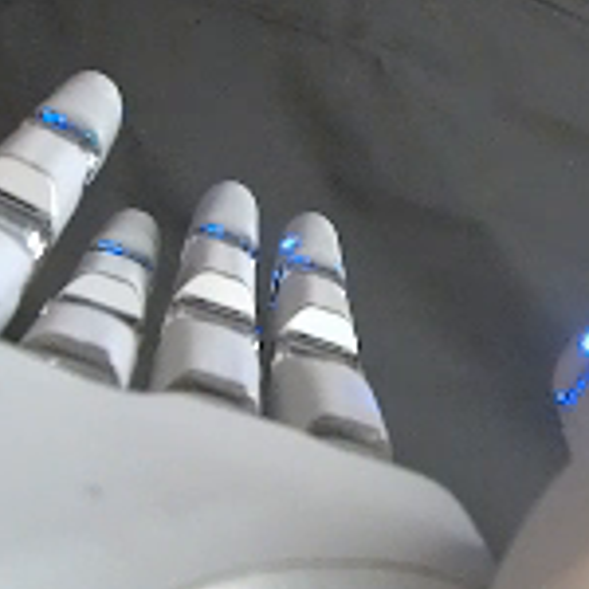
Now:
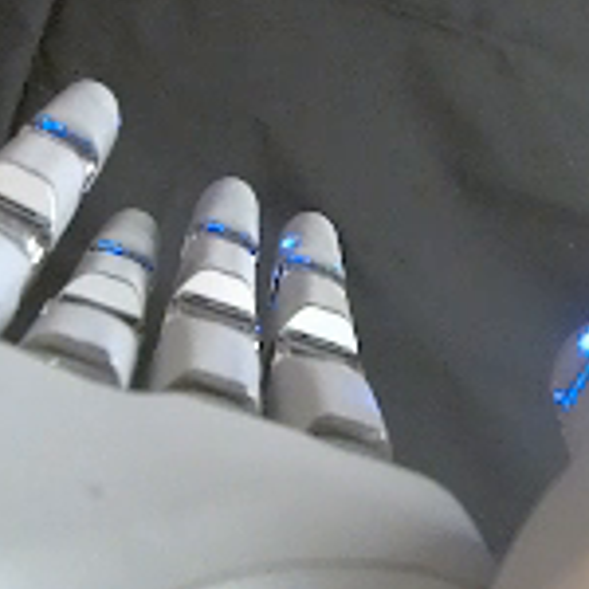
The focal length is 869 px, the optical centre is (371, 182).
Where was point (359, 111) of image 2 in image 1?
[233, 120]
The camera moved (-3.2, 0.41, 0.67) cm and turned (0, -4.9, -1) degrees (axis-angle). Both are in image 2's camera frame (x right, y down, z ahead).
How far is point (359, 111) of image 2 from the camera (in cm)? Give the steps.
Same point in image 1: (233, 120)
Lens distortion: small, but non-square pixels can throw off triangulation
Depth by eye ≈ 54.9 cm
